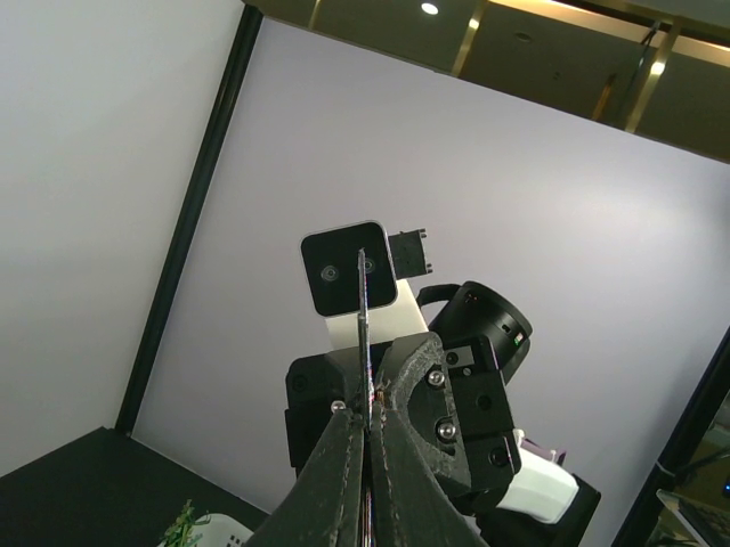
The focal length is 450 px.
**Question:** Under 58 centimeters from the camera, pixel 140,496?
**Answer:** no

